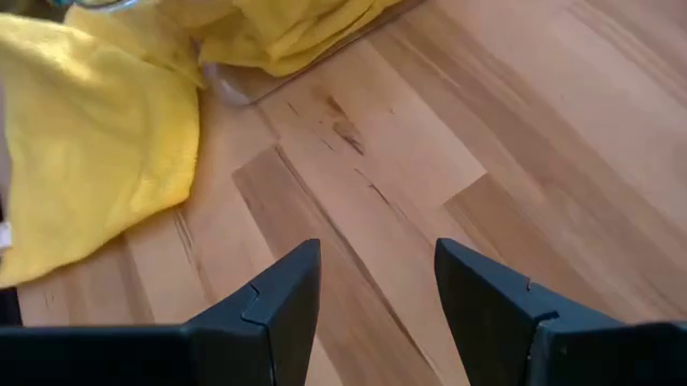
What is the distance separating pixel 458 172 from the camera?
7.95 inches

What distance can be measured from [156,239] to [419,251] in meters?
0.178

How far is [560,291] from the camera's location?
0.560 feet

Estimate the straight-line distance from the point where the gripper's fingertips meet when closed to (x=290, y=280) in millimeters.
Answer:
41

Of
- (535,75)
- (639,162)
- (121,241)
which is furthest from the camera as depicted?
(121,241)

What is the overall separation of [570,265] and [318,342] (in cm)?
13.7

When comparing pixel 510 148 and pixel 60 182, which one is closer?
pixel 510 148

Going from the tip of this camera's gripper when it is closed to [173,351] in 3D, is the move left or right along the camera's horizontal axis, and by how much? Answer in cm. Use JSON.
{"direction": "left", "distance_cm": 2.8}

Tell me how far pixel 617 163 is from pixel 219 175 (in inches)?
9.44

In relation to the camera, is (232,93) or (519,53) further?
(232,93)

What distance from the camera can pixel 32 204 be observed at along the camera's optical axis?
0.857 feet

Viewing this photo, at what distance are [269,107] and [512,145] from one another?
0.532 ft

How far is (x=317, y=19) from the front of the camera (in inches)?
9.14

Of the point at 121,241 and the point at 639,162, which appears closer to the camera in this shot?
the point at 639,162

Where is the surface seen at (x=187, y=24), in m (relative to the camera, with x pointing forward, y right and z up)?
(0.233, -0.109, 0.115)

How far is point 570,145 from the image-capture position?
0.626 feet

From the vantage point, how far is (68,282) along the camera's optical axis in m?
0.245

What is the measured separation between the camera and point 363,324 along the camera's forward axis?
0.189 meters

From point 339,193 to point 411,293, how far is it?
0.238 ft

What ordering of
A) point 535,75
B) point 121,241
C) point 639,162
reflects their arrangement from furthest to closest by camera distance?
point 121,241
point 535,75
point 639,162

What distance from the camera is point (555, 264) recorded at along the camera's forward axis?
0.574 feet

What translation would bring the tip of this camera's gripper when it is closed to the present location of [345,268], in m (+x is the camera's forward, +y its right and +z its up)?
(0.092, -0.013, -0.024)

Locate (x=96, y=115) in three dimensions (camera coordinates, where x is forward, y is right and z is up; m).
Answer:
(0.255, -0.187, 0.059)

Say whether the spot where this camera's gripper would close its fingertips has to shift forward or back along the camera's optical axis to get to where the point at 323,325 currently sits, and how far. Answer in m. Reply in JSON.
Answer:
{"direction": "forward", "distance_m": 0.084}

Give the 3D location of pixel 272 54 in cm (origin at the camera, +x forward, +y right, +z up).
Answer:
(23.0, -5.1, 9.3)

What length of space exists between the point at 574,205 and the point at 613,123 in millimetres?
52

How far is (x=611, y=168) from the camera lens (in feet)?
0.597
